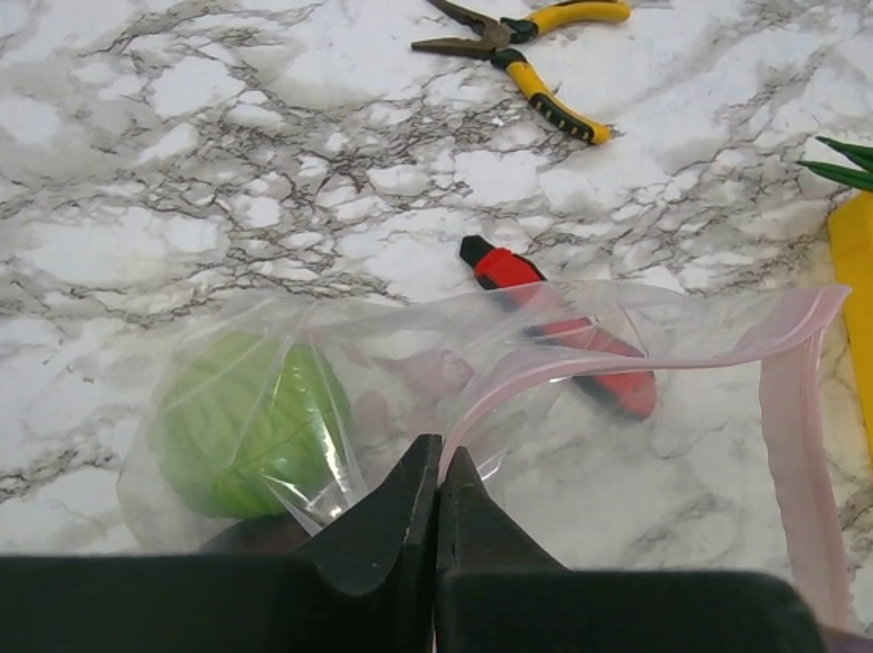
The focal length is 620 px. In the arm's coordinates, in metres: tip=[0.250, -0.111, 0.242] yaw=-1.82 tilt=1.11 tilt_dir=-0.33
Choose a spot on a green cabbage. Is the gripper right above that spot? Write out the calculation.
Green cabbage: pixel (246, 434)
Where the gripper would land: (399, 500)
Error right in the picture ≈ -0.075 m
Error up in the picture ≈ 0.027 m
Picture right, in the arm's axes = (cos(yaw), sin(yaw)) = (cos(-1.82), sin(-1.82)) = (-0.247, -0.969)
Picture up, in the arm's axes = (-sin(yaw), cos(yaw)) = (0.969, -0.247)
Move = error right · picture right + error up · picture up = -0.075 · (-0.247, -0.969) + 0.027 · (0.969, -0.247) = (0.045, 0.066) m
Target = tip + move = (0.250, -0.111) + (0.045, 0.066) = (0.295, -0.045) m
Length of the move = √(0.045² + 0.066²) = 0.080 m
Lined up (within 0.02 m)? 0.080 ≥ 0.02, so no
